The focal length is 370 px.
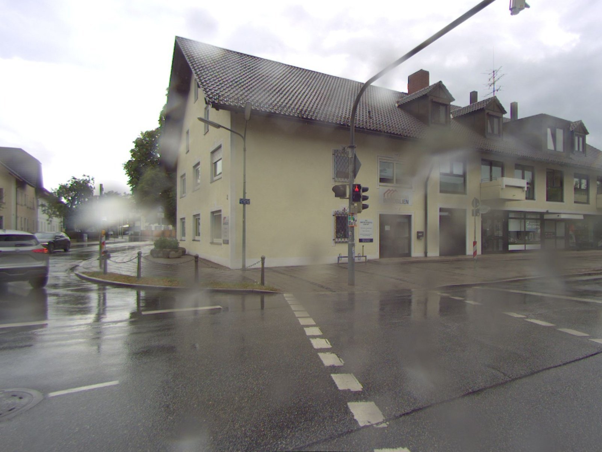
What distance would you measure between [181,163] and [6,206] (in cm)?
3782

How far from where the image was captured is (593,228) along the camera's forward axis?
3313 centimetres

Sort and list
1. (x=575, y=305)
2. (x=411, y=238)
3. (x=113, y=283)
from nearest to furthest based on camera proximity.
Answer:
(x=575, y=305), (x=113, y=283), (x=411, y=238)

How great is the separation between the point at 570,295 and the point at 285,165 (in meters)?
11.0

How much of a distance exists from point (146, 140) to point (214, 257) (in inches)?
760

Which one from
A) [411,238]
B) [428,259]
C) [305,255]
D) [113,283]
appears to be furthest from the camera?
[411,238]

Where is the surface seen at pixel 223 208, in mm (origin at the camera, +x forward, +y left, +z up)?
(15418, 3183, 696)

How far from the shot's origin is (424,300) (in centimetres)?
1957

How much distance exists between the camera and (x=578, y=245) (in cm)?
2645

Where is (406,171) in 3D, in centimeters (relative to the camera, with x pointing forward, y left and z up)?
(1930, -555, 274)

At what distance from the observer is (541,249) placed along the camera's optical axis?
77.1 feet

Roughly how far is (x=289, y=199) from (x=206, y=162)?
16.0ft

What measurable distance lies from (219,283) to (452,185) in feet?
51.3

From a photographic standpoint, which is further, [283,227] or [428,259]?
[428,259]

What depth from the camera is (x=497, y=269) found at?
1455cm

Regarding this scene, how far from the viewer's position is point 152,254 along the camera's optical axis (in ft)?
66.4

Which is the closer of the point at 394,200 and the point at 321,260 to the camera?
the point at 321,260

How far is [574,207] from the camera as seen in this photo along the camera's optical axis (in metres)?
26.7

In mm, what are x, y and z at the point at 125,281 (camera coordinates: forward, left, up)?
(11615, 5386, -1653)

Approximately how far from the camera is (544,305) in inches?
305

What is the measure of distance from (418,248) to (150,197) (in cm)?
2071

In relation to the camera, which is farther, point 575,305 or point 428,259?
point 428,259

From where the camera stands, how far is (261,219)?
1549cm
